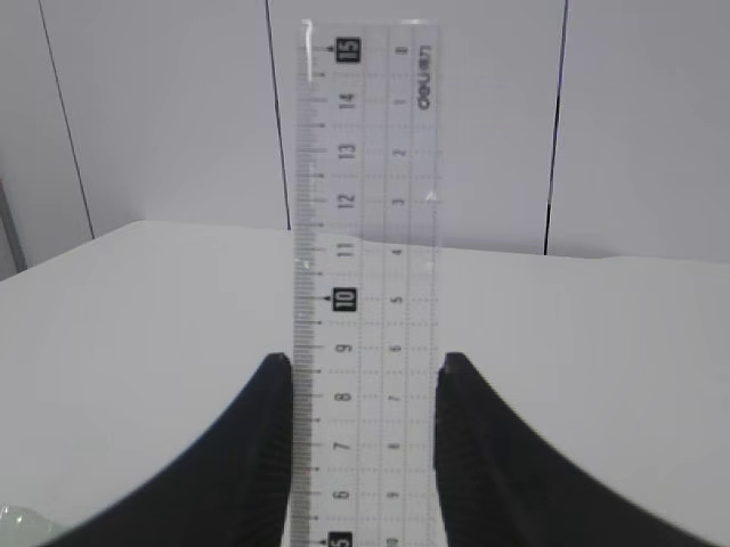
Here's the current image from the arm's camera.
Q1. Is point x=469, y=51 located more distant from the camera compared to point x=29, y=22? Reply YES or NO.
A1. NO

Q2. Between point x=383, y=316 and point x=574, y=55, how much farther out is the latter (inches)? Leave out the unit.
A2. 23.5

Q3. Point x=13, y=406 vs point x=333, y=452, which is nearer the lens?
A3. point x=333, y=452

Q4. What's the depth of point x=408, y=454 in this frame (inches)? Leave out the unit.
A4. 4.7

